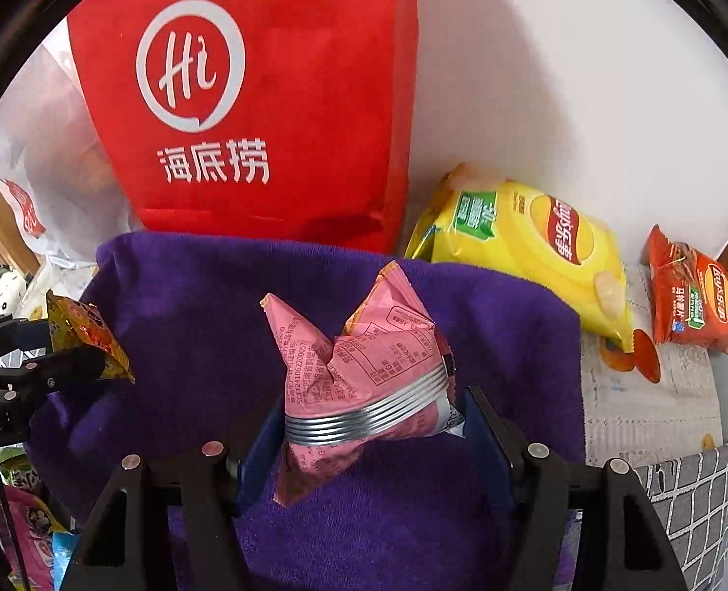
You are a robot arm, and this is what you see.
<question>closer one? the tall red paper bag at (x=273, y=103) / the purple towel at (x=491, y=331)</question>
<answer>The tall red paper bag.</answer>
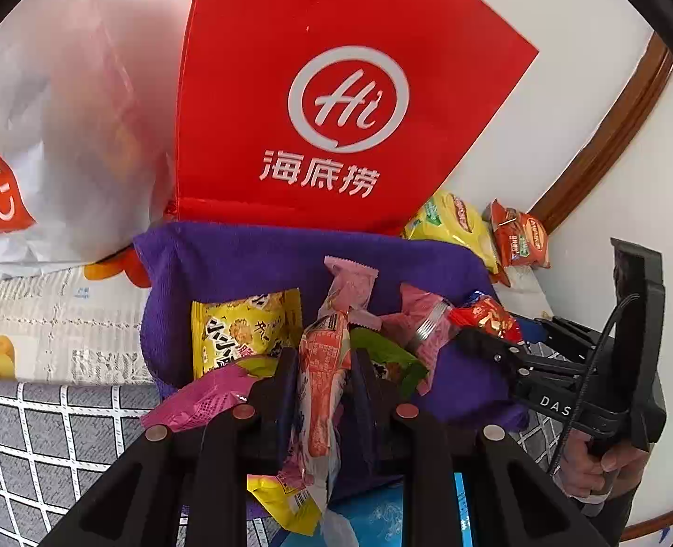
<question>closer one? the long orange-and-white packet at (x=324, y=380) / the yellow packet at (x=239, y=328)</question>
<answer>The long orange-and-white packet.</answer>
